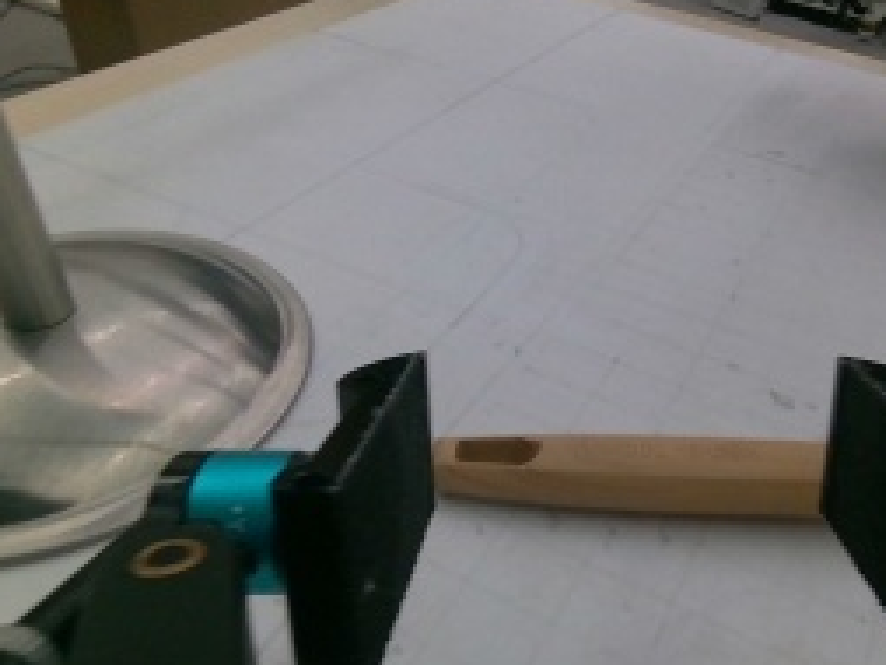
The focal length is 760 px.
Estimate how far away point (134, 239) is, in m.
0.28
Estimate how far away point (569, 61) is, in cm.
48.2
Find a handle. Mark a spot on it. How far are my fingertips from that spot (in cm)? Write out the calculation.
Where the fingertips would meet: at (622, 425), depth ≈ 11.4 cm
Handle: at (639, 474), depth ≈ 20.0 cm
Ahead = object depth - fingertip depth = 20.0 - 11.4 = 8.6 cm
Right of the fingertips ≈ 1.2 cm
Down from the fingertips ≈ 1.9 cm
Distance = √(ahead² + right² + down²) = √(8.6² + 1.2² + 1.9²) = 8.9 cm
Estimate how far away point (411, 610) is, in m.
0.18
